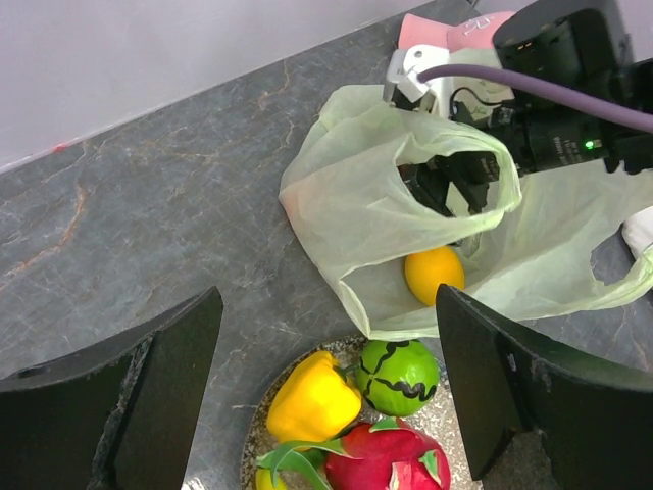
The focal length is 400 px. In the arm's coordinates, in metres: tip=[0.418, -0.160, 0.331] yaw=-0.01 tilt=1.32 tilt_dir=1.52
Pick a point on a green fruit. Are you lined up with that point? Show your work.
Green fruit: pixel (398, 373)
Where the gripper would land if lowered vertically: (279, 383)
Error right in the picture ≈ 0.107 m
Error up in the picture ≈ 0.005 m
Picture right, in the arm's axes = (cos(yaw), sin(yaw)) = (cos(-0.01), sin(-0.01)) = (1.000, -0.010)
Picture up, in the arm's axes = (-sin(yaw), cos(yaw)) = (0.010, 1.000)
Move = error right × picture right + error up × picture up = 0.107 × (1.000, -0.010) + 0.005 × (0.010, 1.000) = (0.107, 0.004) m
New position = tip + move = (0.418, -0.160) + (0.107, 0.004) = (0.525, -0.156) m
Length of the move = √(0.107² + 0.004²) = 0.107 m
Lined up (within 0.02 m)? 0.107 ≥ 0.02, so no
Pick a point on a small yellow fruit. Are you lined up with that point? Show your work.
Small yellow fruit: pixel (434, 267)
Where the gripper would land if lowered vertically: (279, 383)
Error right in the picture ≈ 0.171 m
Error up in the picture ≈ 0.129 m
Picture right, in the arm's axes = (cos(yaw), sin(yaw)) = (cos(-0.01), sin(-0.01)) = (1.000, -0.010)
Picture up, in the arm's axes = (-sin(yaw), cos(yaw)) = (0.010, 1.000)
Move = error right × picture right + error up × picture up = 0.171 × (1.000, -0.010) + 0.129 × (0.010, 1.000) = (0.172, 0.127) m
New position = tip + move = (0.418, -0.160) + (0.172, 0.127) = (0.590, -0.033) m
Length of the move = √(0.172² + 0.127²) = 0.214 m
Lined up (within 0.02 m)? 0.214 ≥ 0.02, so no
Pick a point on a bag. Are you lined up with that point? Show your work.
Bag: pixel (357, 219)
Where the gripper would land if lowered vertically: (279, 383)
Error right in the picture ≈ 0.052 m
Error up in the picture ≈ 0.122 m
Picture right, in the arm's axes = (cos(yaw), sin(yaw)) = (cos(-0.01), sin(-0.01)) = (1.000, -0.010)
Picture up, in the arm's axes = (-sin(yaw), cos(yaw)) = (0.010, 1.000)
Move = error right × picture right + error up × picture up = 0.052 × (1.000, -0.010) + 0.122 × (0.010, 1.000) = (0.053, 0.121) m
New position = tip + move = (0.418, -0.160) + (0.053, 0.121) = (0.471, -0.039) m
Length of the move = √(0.053² + 0.121²) = 0.132 m
Lined up (within 0.02 m)? 0.132 ≥ 0.02, so no
